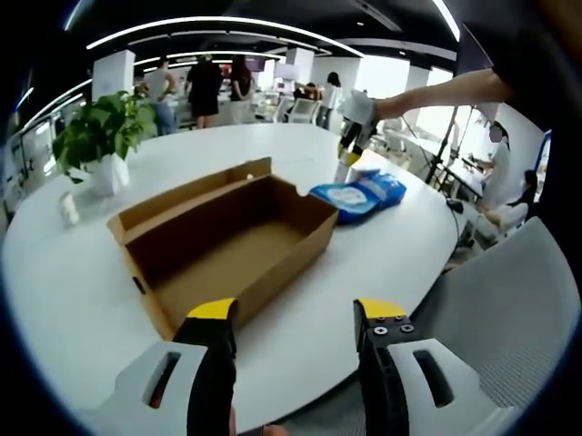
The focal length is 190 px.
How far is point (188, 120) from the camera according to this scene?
2.408 metres

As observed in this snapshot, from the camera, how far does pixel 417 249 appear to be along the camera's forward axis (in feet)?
1.260

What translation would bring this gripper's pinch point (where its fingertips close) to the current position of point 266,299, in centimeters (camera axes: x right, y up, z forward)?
(-3.8, -5.9, 11.3)

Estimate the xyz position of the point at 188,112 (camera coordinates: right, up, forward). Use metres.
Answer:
(-1.696, 1.632, 2.325)

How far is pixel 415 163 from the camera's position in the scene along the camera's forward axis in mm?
2105

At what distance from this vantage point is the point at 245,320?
0.217 metres

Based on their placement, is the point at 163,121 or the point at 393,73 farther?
the point at 393,73

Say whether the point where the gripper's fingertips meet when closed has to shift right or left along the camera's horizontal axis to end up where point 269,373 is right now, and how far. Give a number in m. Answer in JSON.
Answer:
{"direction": "left", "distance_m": 0.031}

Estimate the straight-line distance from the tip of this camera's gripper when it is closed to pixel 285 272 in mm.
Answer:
118

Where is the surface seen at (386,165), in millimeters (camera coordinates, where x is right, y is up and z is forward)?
(418, 240, 814)

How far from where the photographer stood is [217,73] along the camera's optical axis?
2014 millimetres

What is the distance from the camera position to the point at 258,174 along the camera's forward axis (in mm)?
392

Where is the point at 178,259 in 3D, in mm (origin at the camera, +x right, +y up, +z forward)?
(-192, -68, 264)

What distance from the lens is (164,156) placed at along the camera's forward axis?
1.940 ft

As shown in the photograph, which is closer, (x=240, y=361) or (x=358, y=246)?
(x=240, y=361)

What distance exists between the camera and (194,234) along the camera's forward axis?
27.5cm

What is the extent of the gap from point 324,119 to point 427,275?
3651 mm

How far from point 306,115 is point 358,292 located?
2.997 metres

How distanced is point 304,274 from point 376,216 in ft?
0.880

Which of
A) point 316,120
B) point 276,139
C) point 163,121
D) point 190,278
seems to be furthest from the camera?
point 316,120

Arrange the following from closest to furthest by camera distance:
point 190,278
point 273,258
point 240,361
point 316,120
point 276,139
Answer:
point 240,361
point 190,278
point 273,258
point 276,139
point 316,120

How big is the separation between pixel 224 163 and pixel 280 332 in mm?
526

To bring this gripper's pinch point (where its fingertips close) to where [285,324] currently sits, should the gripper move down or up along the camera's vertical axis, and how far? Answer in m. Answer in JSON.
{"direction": "down", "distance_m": 0.095}

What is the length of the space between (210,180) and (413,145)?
7.726ft

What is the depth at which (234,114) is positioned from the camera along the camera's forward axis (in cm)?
252.1

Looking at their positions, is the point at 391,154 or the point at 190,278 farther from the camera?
the point at 391,154

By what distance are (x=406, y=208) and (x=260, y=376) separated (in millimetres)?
564
